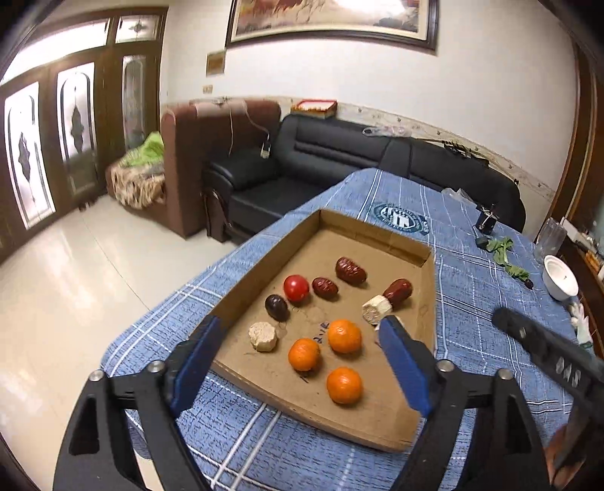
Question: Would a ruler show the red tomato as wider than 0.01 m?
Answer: yes

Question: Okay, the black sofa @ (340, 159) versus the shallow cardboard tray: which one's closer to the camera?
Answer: shallow cardboard tray

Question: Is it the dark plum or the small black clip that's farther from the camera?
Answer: small black clip

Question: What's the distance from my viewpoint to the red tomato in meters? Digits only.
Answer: 0.252

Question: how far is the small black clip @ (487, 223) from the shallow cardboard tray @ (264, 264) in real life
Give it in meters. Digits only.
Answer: 0.608

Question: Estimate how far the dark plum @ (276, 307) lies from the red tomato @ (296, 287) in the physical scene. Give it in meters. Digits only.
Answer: 0.032

